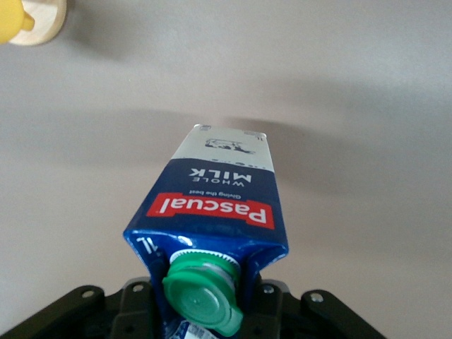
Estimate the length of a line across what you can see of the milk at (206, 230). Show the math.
True span: about 6.5 cm
Edge pixels: (147, 194), (265, 267)
Span in the image = sqrt((265 - 147)^2 + (267 - 194)^2) = 139 px
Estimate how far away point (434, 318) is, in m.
0.52
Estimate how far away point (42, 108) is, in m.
0.42
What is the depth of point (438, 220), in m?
0.45
